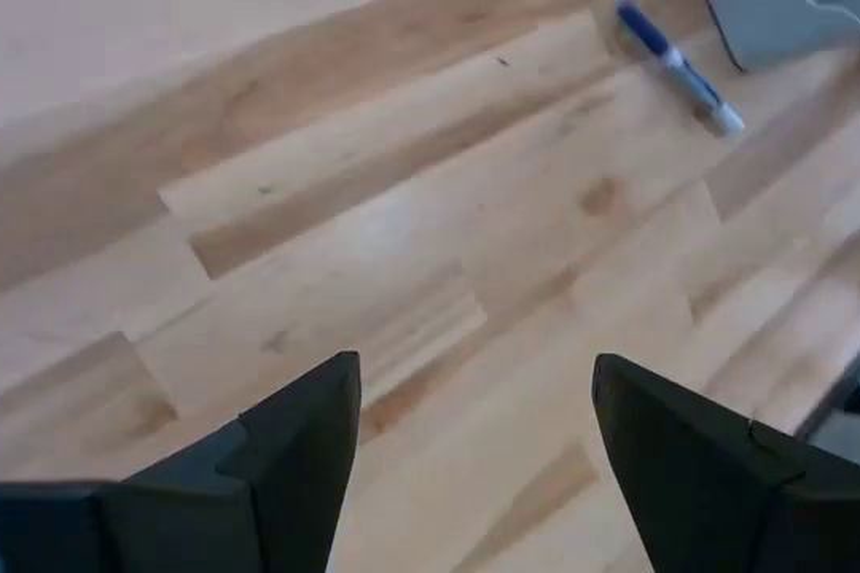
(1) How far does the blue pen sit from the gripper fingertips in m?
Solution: 0.369
